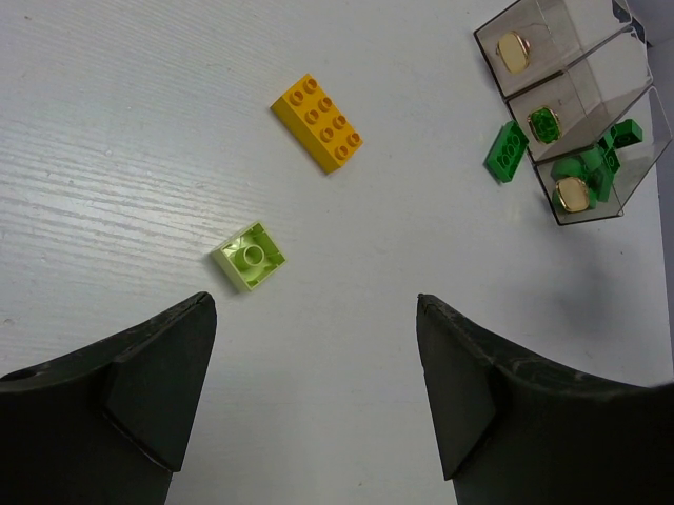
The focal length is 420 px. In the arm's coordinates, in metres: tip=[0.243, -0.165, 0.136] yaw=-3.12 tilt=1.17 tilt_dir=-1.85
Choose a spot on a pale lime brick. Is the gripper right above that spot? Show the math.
Pale lime brick: pixel (249, 256)
Spot straight below the gripper: (205, 315)
Error right in the picture ≈ 0.021 m
Error up in the picture ≈ 0.037 m
Picture right, in the arm's axes = (cos(yaw), sin(yaw)) = (cos(-3.12), sin(-3.12)) = (-1.000, -0.022)
Picture up, in the arm's axes = (-sin(yaw), cos(yaw)) = (0.022, -1.000)
Move = error right × picture right + error up × picture up = 0.021 × (-1.000, -0.022) + 0.037 × (0.022, -1.000) = (-0.020, -0.037) m
New position = tip + move = (0.243, -0.165) + (-0.020, -0.037) = (0.223, -0.202) m
Distance to move = √((-0.020)² + (-0.037)²) = 0.042 m
Lined up (within 0.02 m)? 0.042 ≥ 0.02, so no
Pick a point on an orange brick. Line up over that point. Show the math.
Orange brick: pixel (319, 122)
Spot straight below the gripper: (205, 315)
Error right in the picture ≈ 0.064 m
Error up in the picture ≈ 0.135 m
Picture right, in the arm's axes = (cos(yaw), sin(yaw)) = (cos(-3.12), sin(-3.12)) = (-1.000, -0.022)
Picture up, in the arm's axes = (-sin(yaw), cos(yaw)) = (0.022, -1.000)
Move = error right × picture right + error up × picture up = 0.064 × (-1.000, -0.022) + 0.135 × (0.022, -1.000) = (-0.061, -0.136) m
New position = tip + move = (0.243, -0.165) + (-0.061, -0.136) = (0.182, -0.301) m
Distance to move = √((-0.061)² + (-0.136)²) = 0.149 m
Lined up to begin with (within 0.02 m)? 0.149 ≥ 0.02, so no
